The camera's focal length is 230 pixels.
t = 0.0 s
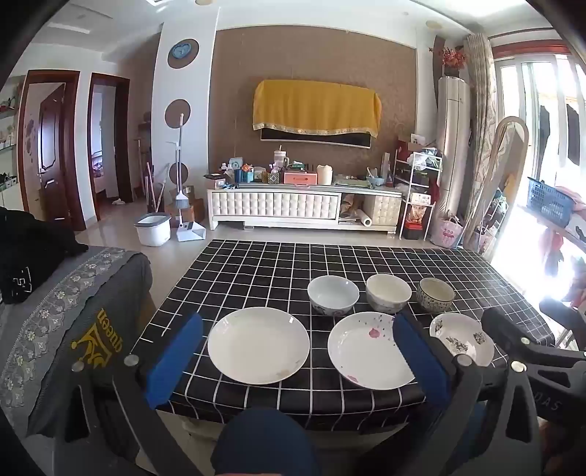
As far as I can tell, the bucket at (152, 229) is 151.9 cm from the camera.
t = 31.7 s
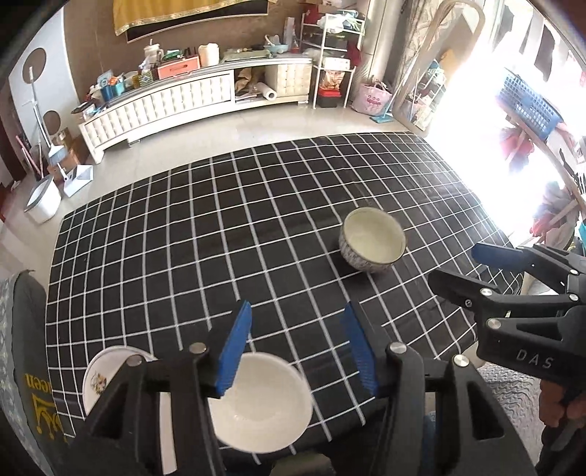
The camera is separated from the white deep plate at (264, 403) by 23.1 cm.
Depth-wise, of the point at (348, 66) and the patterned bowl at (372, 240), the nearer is the patterned bowl at (372, 240).
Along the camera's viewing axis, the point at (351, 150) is 52.9 cm out.
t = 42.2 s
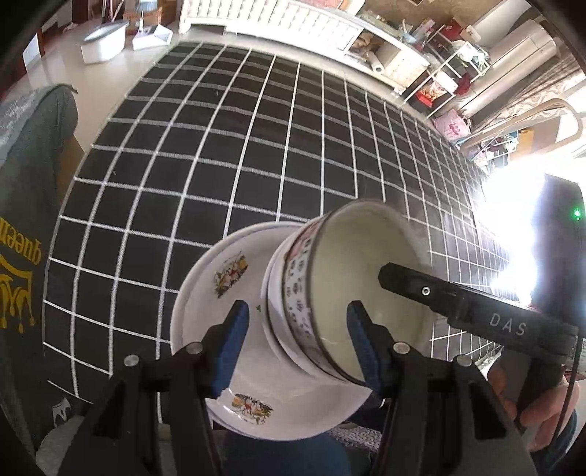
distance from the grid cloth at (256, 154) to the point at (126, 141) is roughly 14.3 cm
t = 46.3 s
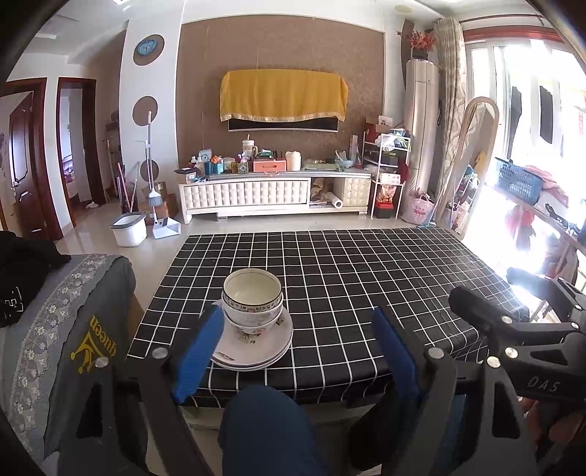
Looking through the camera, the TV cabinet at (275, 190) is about 190.1 cm away.
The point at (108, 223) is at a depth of 191.0 cm.
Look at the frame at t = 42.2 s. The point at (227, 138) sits 20.6 cm from the camera.
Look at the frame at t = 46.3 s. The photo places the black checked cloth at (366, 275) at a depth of 62.4 cm.
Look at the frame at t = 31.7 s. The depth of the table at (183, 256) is 33.6 cm.
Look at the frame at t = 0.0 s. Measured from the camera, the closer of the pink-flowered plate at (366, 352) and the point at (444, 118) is the pink-flowered plate at (366, 352).
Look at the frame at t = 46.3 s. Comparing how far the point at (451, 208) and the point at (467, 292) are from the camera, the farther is the point at (451, 208).
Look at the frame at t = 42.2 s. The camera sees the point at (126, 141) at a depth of 16.3 cm.
